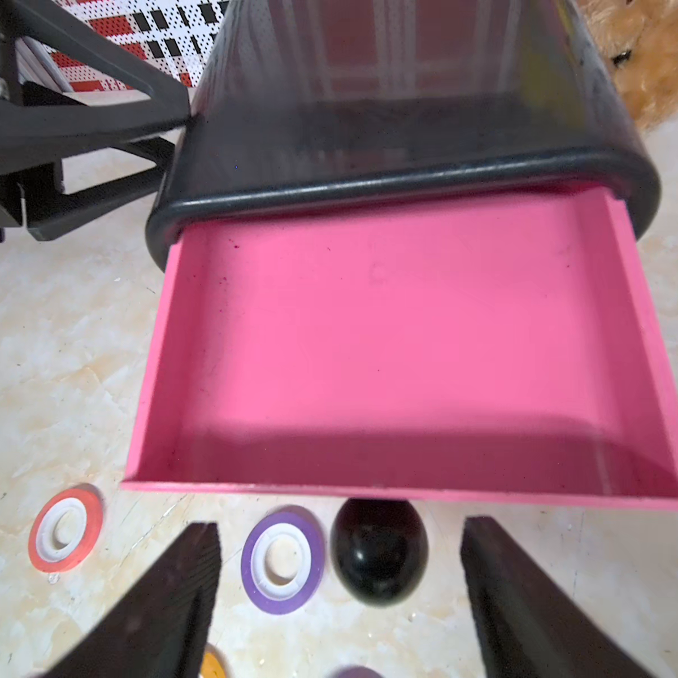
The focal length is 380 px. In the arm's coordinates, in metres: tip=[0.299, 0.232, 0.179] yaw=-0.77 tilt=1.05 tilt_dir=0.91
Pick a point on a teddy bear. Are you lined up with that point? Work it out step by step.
Teddy bear: at (661, 40)
Spot straight below the gripper: (352, 558)
Gap right in the image: about 0.242 m
Gap up in the image: about 0.332 m
Image right, in the arm's axes = (cos(yaw), sin(yaw)) = (cos(-0.77), sin(-0.77)) = (0.718, -0.696)
Image up, in the arm's axes = (-sin(yaw), cos(yaw)) = (0.696, 0.718)
Move = gap right * image right + gap up * image up = 0.242 * (0.718, -0.696) + 0.332 * (0.696, 0.718) = (0.405, 0.070) m
New position = tip + move = (0.299, 0.232) + (0.405, 0.070) = (0.704, 0.302) m
Length of the move = sqrt(0.405^2 + 0.070^2) = 0.411 m
Lined up (within 0.02 m)? 0.411 >= 0.02, so no
